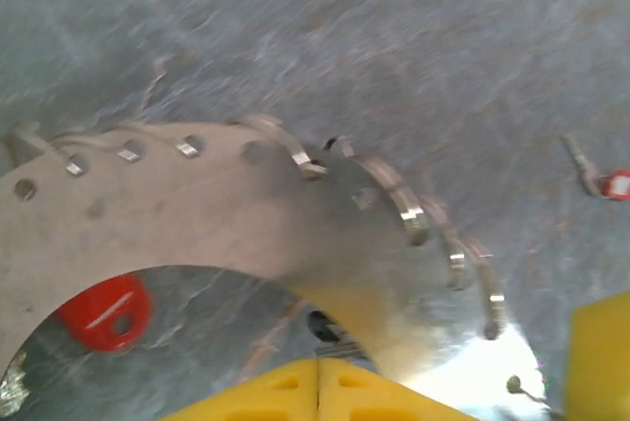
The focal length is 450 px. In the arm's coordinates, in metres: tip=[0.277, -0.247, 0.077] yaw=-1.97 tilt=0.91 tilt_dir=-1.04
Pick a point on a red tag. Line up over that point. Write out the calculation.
Red tag: pixel (624, 184)
Where the gripper would land: (197, 362)
Offset right in the picture ≈ 0.329 m
Offset up in the picture ≈ 0.112 m
Picture right, in the arm's axes = (cos(yaw), sin(yaw)) = (cos(-1.97), sin(-1.97)) = (-0.389, -0.921)
Picture up, in the arm's axes = (-sin(yaw), cos(yaw)) = (0.921, -0.389)
Move = offset right · picture right + offset up · picture up = 0.329 · (-0.389, -0.921) + 0.112 · (0.921, -0.389) = (-0.025, -0.347) m
New position = tip + move = (0.277, -0.247) + (-0.025, -0.347) = (0.252, -0.594) m
Length of the move = √((-0.025)² + (-0.347)²) = 0.348 m
Lined up to begin with (within 0.02 m)? 0.348 ≥ 0.02, so no
